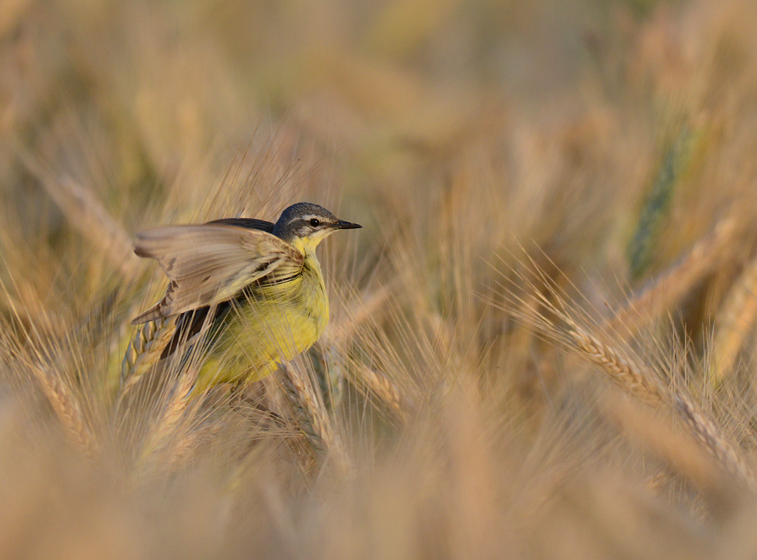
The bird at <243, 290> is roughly 60 millimetres across.
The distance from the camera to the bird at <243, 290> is 403 millimetres.
